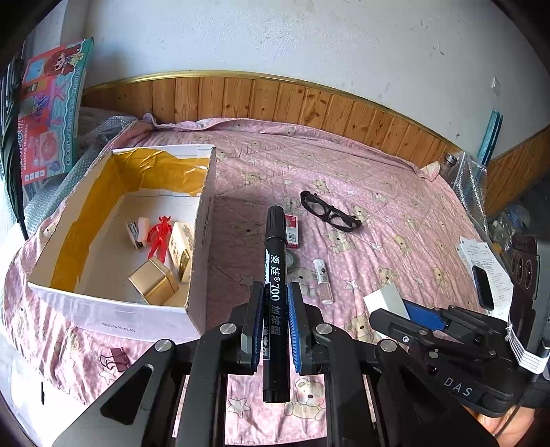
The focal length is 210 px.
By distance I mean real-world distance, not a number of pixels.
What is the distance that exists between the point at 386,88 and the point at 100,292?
39.55 inches

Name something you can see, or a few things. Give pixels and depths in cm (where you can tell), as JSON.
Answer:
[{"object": "pale carton", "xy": [180, 241], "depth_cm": 27.7}, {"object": "purple binder clip", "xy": [115, 357], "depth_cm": 17.5}, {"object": "phone", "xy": [483, 287]}, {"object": "open white box", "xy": [199, 241]}, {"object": "small stapler", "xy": [134, 233], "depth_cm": 30.6}, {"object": "gold tin", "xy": [153, 282], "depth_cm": 23.2}]

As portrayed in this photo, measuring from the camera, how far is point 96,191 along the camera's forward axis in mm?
274

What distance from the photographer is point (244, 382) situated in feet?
0.676

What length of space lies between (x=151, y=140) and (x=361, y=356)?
2.440 ft

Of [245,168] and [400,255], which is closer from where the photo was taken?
[400,255]

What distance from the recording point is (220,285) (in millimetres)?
301

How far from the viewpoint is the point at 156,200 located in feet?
1.299

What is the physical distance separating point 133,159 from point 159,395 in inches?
16.69

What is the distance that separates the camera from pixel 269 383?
84 millimetres

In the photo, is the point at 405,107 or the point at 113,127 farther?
the point at 405,107

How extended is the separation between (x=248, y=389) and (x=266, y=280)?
0.181 metres

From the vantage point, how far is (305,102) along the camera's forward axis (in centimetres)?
63.6

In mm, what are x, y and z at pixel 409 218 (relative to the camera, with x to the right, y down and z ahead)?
(387, -43, 520)

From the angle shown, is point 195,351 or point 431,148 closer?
point 195,351

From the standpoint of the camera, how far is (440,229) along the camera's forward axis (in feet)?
1.717

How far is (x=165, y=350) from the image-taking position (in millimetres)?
62

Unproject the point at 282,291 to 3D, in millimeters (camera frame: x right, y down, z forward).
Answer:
(4, 33, 118)
